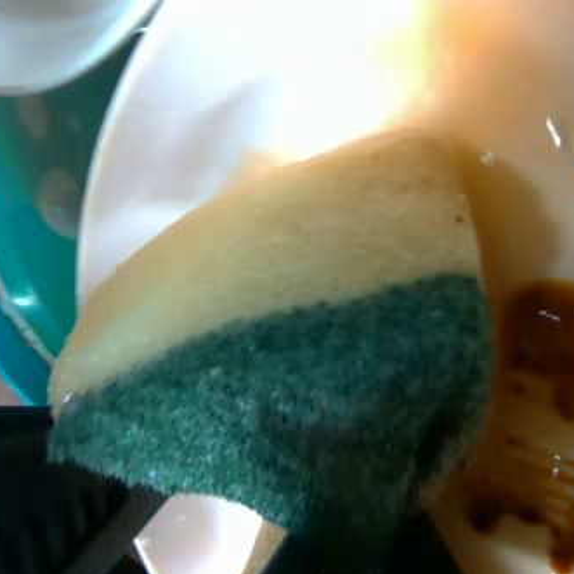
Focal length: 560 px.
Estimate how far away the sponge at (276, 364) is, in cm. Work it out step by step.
True span ≈ 4.9 cm
Endpoints: (236, 502), (340, 147)
Span in the image = √((340 - 236)² + (502 - 147)²) = 370 px
Distance from the camera = focal length × true span / span in the image = 560 × 4.9 / 370 = 7.4 cm
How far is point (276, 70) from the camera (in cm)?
7.1
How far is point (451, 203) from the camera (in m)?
0.072
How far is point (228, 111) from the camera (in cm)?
7.7
